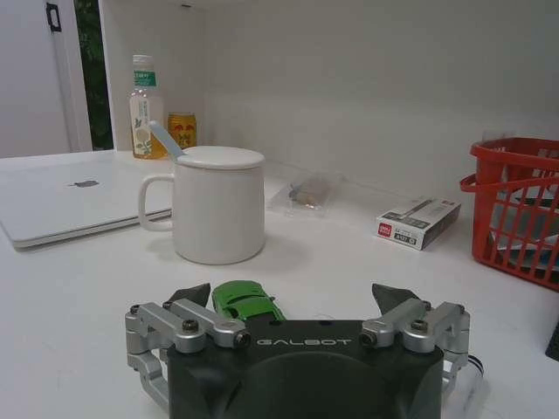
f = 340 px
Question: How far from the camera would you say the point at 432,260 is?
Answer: About 350 millimeters from the camera.

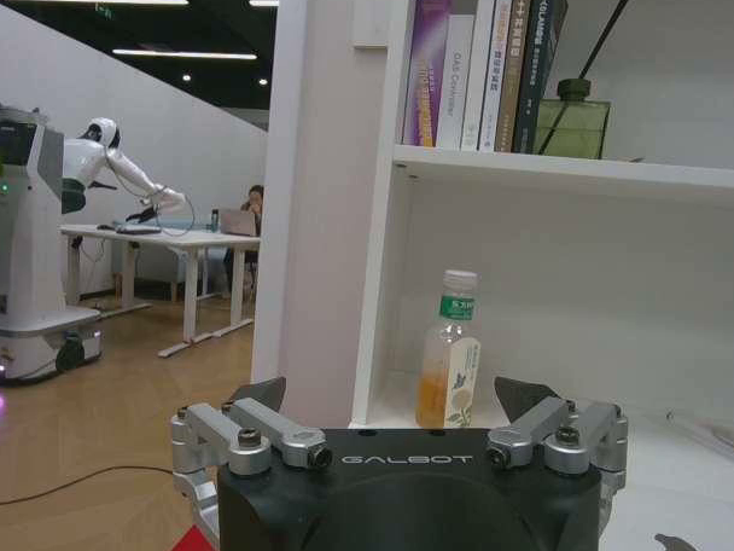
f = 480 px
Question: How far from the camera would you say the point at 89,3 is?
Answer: About 5913 millimeters from the camera.

